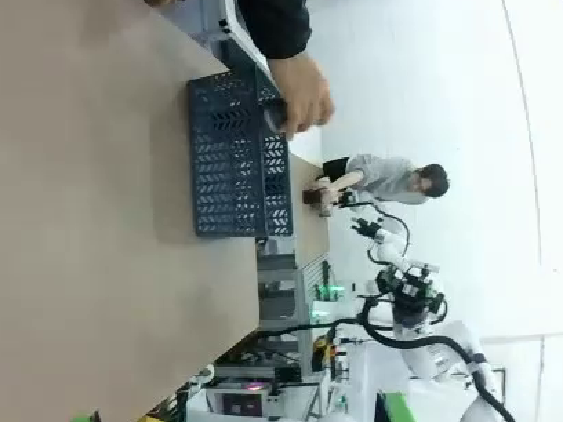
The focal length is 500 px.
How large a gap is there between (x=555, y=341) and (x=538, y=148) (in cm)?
159.6

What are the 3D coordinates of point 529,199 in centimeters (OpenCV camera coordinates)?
(206.1, -13.5, 383.6)

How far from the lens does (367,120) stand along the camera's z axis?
13.816 feet

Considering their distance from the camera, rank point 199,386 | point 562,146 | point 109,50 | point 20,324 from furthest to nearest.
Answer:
point 562,146 > point 199,386 > point 109,50 > point 20,324

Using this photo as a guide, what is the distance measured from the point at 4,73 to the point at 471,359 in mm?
976

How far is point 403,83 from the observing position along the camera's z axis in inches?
163.81

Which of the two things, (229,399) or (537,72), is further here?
(537,72)

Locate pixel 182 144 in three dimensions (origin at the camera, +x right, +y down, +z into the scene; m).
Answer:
(-0.161, -0.112, 0.815)

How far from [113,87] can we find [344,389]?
99.65 inches

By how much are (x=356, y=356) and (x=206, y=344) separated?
2271 millimetres

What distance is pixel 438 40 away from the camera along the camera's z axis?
4.110m

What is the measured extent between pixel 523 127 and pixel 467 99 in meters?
0.536

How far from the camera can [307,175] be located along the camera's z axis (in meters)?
2.674

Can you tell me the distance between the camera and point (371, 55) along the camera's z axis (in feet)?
13.910

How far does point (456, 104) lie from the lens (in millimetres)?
4043

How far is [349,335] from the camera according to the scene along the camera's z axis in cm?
304.5

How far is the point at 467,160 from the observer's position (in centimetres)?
399.2

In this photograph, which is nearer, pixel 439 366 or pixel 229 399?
pixel 439 366

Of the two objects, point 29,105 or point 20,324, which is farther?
point 29,105

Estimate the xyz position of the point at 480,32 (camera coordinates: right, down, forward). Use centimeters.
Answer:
(177.8, -158.8, 402.5)

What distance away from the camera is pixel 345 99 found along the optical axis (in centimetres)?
426.7

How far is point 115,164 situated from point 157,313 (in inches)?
8.61

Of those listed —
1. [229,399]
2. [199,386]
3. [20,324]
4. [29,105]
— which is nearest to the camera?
[20,324]
